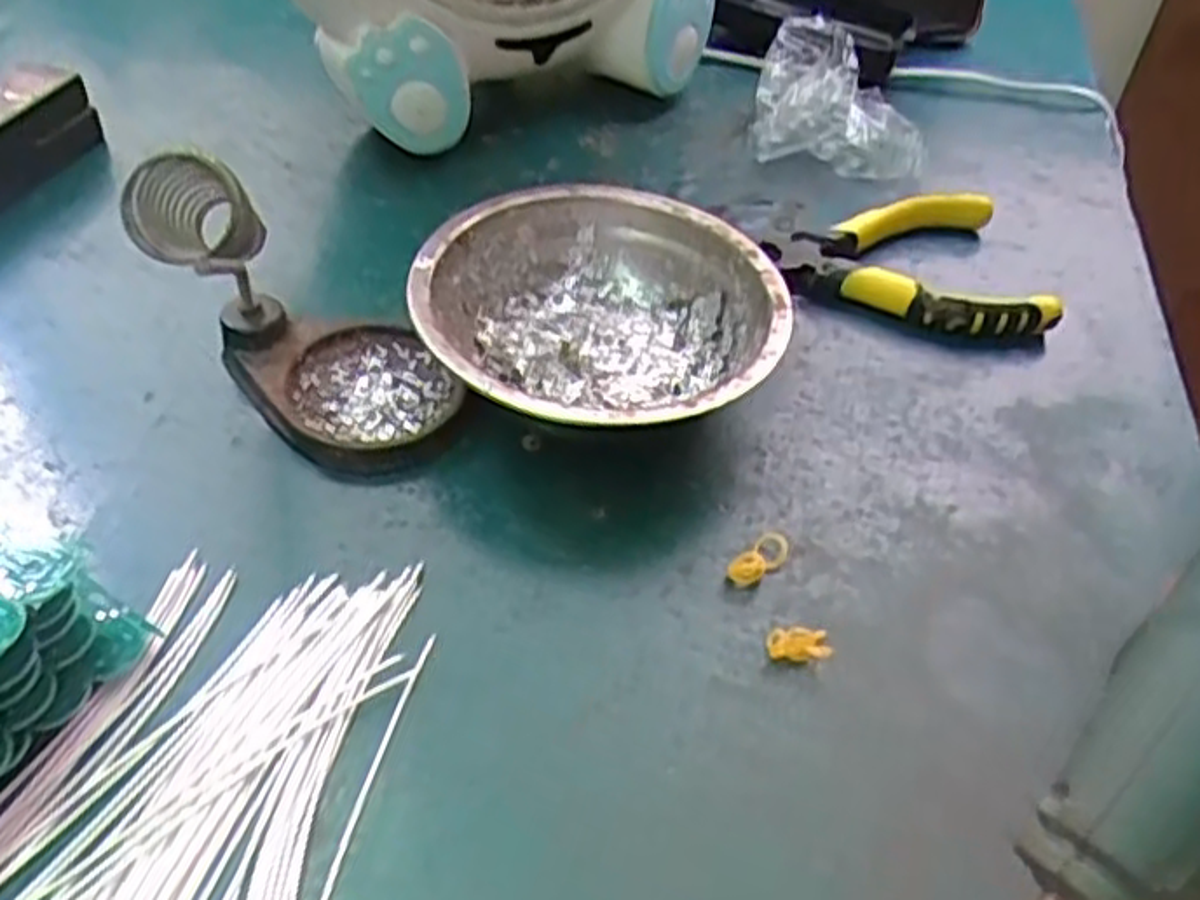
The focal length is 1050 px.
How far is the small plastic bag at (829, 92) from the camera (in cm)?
47.3
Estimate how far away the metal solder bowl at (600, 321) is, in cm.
36.9
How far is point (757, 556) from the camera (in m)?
0.331
